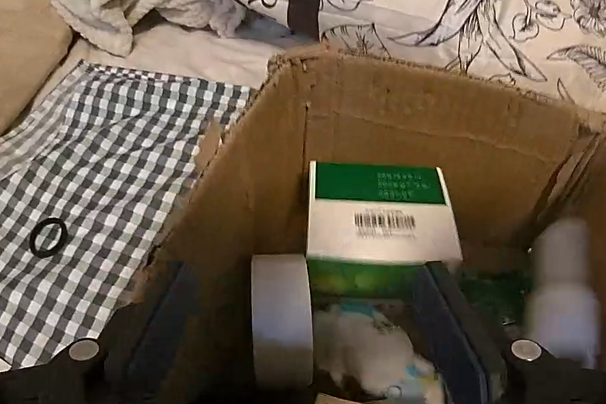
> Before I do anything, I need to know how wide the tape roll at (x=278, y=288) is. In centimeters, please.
Roughly 3.0 centimeters.
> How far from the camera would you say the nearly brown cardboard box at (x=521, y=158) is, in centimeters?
It's about 25.9 centimeters away.
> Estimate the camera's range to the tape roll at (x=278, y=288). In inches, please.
About 8.3 inches.
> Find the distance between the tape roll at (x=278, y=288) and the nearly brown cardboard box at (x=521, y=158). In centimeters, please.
Estimated: 18.1 centimeters.
